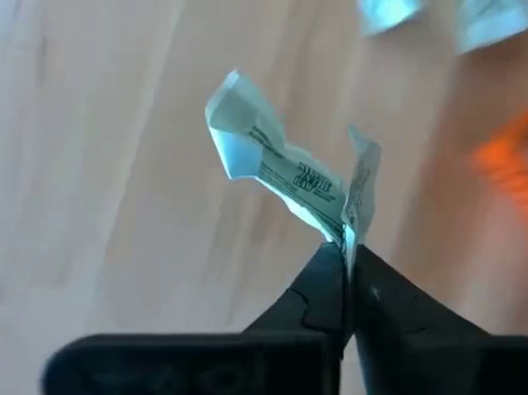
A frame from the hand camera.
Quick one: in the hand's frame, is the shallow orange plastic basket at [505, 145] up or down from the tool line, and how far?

The up/down move of the end effector in its own frame that lines it up with the shallow orange plastic basket at [505, 145] is 26mm up.

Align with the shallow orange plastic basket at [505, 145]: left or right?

It's right for the shallow orange plastic basket at [505, 145].

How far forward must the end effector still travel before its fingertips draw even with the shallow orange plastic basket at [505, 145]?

54mm more.

